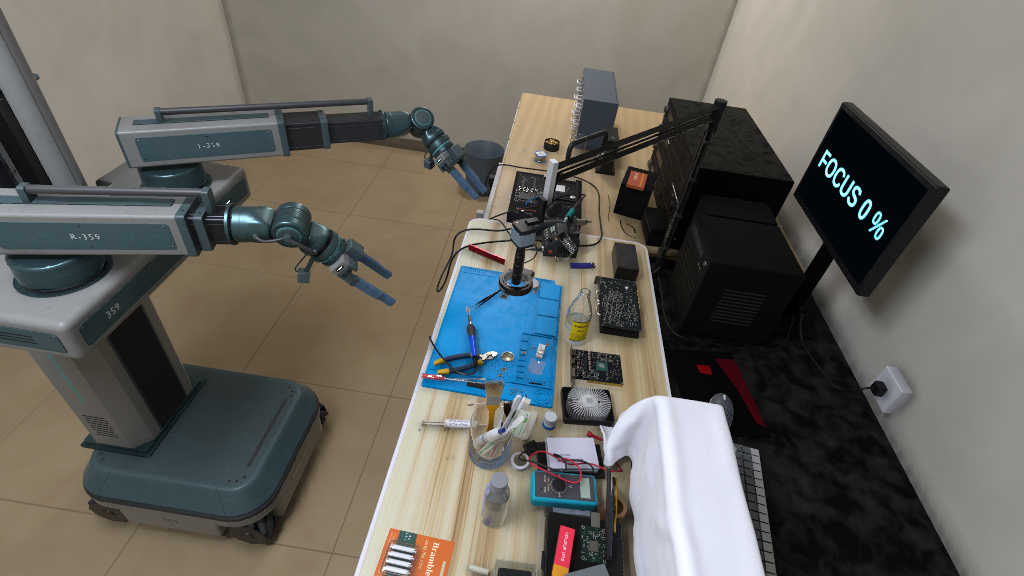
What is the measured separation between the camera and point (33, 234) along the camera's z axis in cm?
84.1

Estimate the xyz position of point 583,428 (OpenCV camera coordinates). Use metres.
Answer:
(0.155, 0.305, 1.096)

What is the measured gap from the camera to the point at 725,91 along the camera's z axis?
2799mm

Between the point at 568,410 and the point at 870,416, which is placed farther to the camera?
the point at 870,416

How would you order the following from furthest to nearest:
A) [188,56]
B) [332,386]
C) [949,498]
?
[188,56] > [332,386] > [949,498]

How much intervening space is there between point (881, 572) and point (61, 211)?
5.312 ft

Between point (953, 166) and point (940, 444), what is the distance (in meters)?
0.64

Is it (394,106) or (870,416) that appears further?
(394,106)

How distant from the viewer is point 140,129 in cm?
107.3

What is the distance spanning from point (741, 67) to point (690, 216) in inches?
58.85

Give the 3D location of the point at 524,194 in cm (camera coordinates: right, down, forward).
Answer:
(4.4, -32.8, 176.6)

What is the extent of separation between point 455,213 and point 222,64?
1808 mm

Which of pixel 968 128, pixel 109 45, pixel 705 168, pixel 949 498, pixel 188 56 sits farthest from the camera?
pixel 188 56

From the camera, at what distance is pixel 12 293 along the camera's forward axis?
0.89 m

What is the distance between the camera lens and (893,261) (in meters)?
1.11

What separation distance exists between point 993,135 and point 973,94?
13.5 cm

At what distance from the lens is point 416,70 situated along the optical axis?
3.26 metres

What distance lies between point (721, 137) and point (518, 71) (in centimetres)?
184.9

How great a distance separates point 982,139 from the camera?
1.12 metres

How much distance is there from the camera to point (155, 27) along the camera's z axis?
264.5cm

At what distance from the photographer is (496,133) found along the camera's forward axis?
3476mm

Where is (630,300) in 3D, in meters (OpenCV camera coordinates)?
(0.328, 0.035, 1.394)

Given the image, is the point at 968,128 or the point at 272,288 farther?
the point at 272,288
